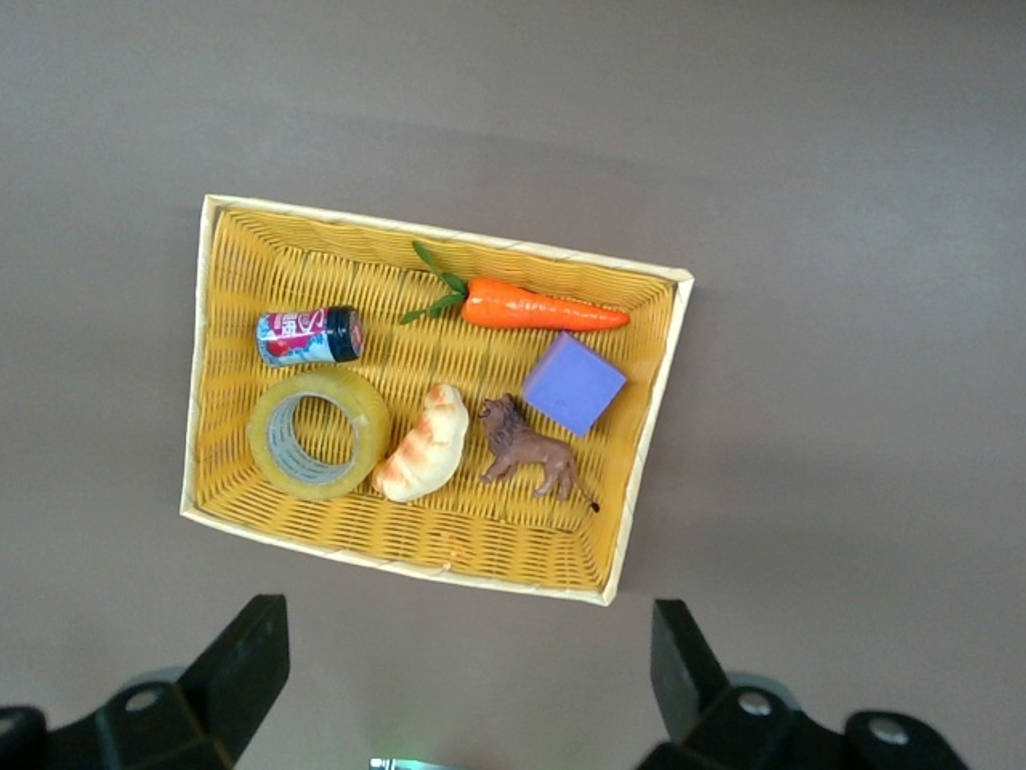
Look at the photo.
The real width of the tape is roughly 12 cm.
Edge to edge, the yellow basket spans 38 cm.
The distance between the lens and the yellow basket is 55 cm.
